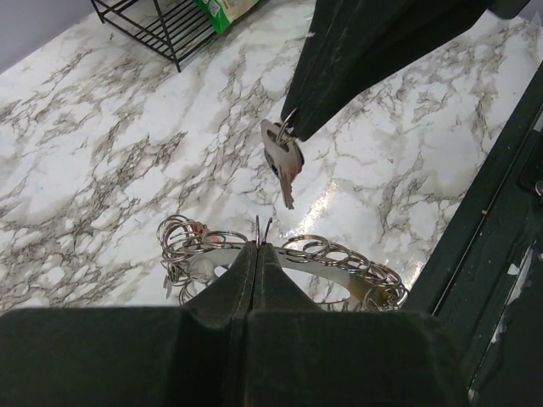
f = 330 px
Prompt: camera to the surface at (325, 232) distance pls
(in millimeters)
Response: About 429 millimeters.

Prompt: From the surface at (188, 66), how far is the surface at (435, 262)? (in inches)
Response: About 18.8 inches.

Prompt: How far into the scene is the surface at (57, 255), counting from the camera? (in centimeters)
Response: About 41.6 centimeters.

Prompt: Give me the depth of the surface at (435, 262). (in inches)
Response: About 16.4 inches.

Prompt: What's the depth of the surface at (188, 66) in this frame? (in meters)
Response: About 0.548 meters.

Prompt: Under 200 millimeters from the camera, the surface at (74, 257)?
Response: Nope.

